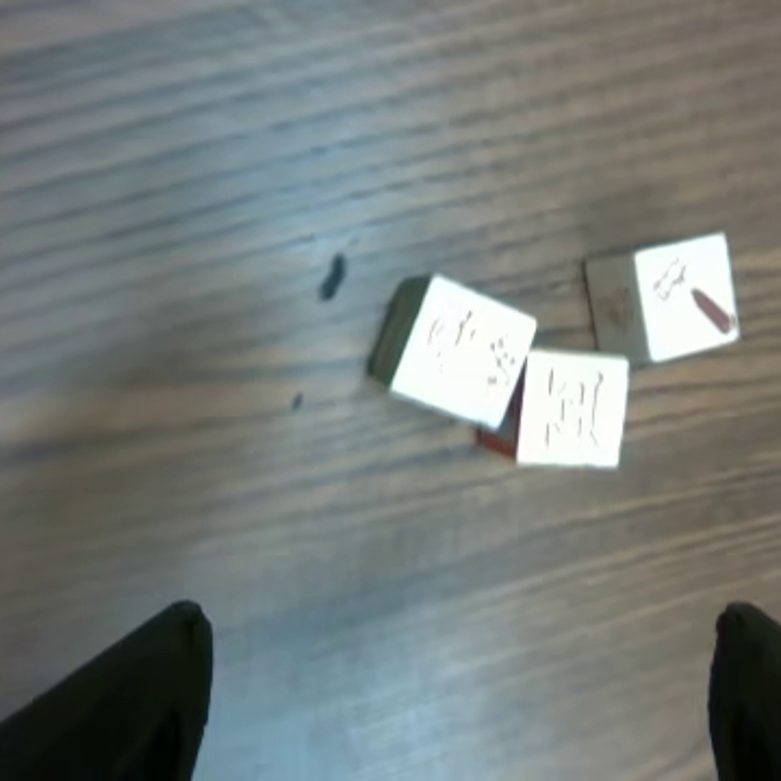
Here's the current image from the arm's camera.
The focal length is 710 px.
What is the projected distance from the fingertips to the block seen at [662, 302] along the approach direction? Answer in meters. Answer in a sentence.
Along the tool axis, the block seen at [662, 302] sits beyond the tool tip by 0.109 m.
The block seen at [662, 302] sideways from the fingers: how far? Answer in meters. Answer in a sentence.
For the fingers to line up with the block seen at [662, 302], the hand should shift 0.057 m right.
